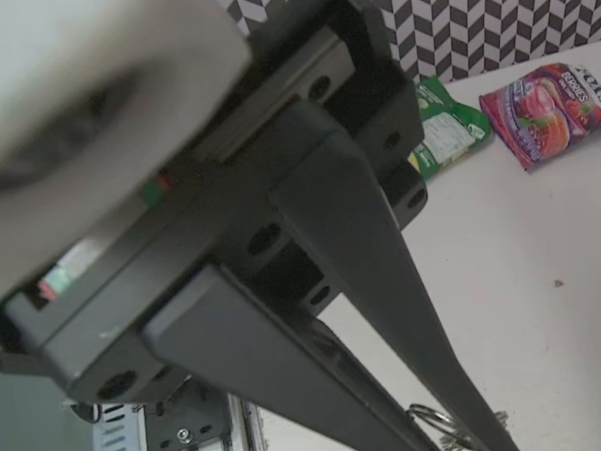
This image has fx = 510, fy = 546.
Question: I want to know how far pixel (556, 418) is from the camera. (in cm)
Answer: 39.7 cm

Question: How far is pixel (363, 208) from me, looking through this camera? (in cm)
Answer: 10.7 cm

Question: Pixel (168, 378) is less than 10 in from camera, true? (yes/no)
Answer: Yes

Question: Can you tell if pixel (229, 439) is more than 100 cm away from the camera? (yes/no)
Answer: No

